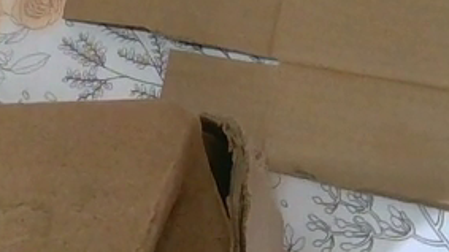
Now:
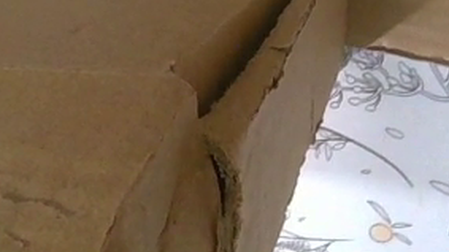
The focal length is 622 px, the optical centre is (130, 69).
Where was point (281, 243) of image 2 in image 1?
out of view
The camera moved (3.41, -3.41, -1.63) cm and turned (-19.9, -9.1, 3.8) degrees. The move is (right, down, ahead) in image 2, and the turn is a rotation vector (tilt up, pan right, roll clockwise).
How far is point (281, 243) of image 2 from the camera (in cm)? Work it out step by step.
Match in image 1: out of view, so can't triangulate
Depth by eye ≈ 26.8 cm
